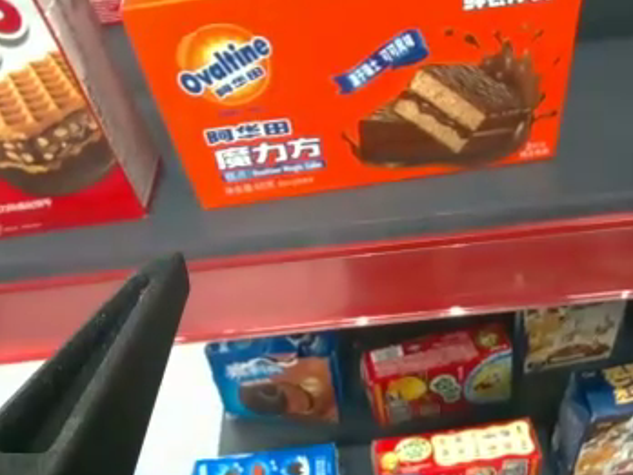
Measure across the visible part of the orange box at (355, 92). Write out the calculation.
True span ≈ 14.7 cm
Endpoints: (153, 92), (564, 92)
Span in pixels = 564 - 153 = 411 px
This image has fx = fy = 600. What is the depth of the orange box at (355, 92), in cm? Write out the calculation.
Distance from the camera = focal length · true span / span in pixels = 600 · 14.7 / 411 = 21.5 cm
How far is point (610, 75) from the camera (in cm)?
26.7
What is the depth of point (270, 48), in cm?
20.0
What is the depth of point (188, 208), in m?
0.24
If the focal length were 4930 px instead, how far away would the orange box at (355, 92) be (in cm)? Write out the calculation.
Distance from the camera = focal length · true span / span in pixels = 4930 · 14.7 / 411 = 176.3 cm
